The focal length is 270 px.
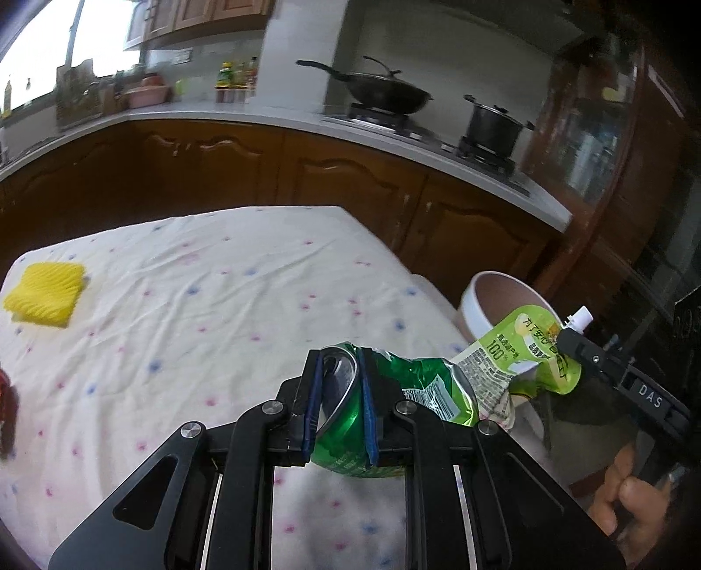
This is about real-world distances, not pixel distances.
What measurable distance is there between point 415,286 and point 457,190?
49.8cm

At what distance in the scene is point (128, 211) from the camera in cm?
103.0

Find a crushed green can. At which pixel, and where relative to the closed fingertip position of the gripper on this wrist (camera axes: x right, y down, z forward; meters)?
[423,374], offset (0.042, 0.006, -0.009)

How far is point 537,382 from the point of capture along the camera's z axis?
149 mm

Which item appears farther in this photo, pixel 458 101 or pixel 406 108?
pixel 458 101

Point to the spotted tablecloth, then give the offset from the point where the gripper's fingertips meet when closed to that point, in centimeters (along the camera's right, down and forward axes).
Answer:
(228, 307), offset (-11.5, -1.6, 13.9)

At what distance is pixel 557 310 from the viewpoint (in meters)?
0.652

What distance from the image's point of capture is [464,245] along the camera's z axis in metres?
0.781

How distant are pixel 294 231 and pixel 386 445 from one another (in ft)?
1.188

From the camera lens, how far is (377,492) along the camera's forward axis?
0.529 ft

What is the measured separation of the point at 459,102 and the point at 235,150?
97.6 cm

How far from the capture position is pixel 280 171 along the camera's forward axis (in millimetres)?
813

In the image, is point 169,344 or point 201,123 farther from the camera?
point 201,123

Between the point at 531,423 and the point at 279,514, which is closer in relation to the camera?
the point at 279,514

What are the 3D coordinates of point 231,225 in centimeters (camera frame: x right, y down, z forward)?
(-16.1, -9.7, 38.1)

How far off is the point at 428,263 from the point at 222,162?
2.658 feet

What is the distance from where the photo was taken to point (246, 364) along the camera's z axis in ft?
0.743

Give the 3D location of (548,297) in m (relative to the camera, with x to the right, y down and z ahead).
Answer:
(0.658, 0.025, 0.657)

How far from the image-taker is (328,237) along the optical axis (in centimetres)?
39.8
